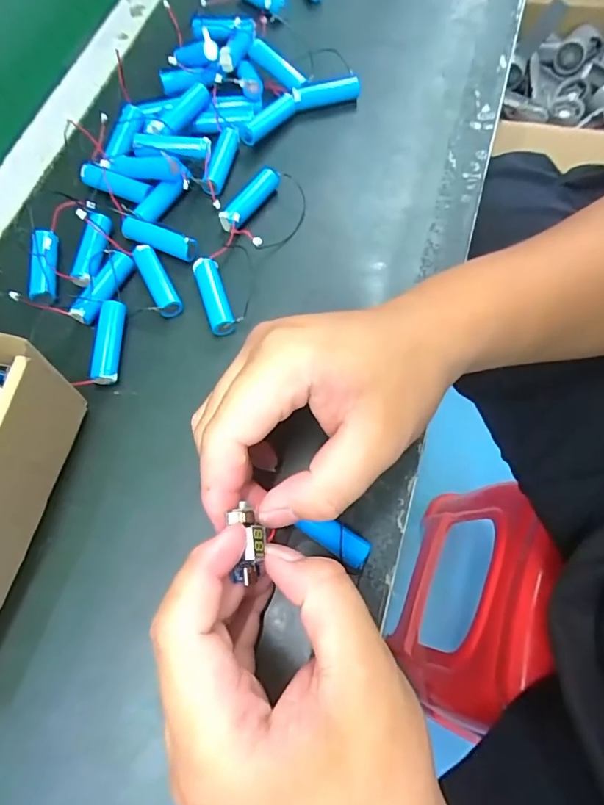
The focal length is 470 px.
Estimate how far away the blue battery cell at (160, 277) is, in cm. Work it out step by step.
Opposite edges: (138, 245), (174, 317)
Real size ≈ 5.0 cm
Size in pixels = √((174 - 138)² + (317 - 245)²) = 80 px
Depth = focal length · real size / size in pixels = 470 · 5.0 / 80 = 29.4 cm
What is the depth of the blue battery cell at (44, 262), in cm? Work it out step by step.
Opposite edges: (45, 230), (42, 303)
Real size ≈ 4.6 cm
Size in pixels = √((45 - 42)² + (303 - 230)²) = 73 px
Depth = focal length · real size / size in pixels = 470 · 4.6 / 73 = 29.6 cm
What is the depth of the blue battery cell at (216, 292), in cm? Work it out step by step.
Opposite edges: (201, 257), (225, 335)
Real size ≈ 5.0 cm
Size in pixels = √((225 - 201)² + (335 - 257)²) = 82 px
Depth = focal length · real size / size in pixels = 470 · 5.0 / 82 = 28.7 cm
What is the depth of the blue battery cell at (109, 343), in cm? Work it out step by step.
Opposite edges: (113, 300), (102, 385)
Real size ≈ 5.1 cm
Size in pixels = √((113 - 102)² + (385 - 300)²) = 86 px
Depth = focal length · real size / size in pixels = 470 · 5.1 / 86 = 27.9 cm
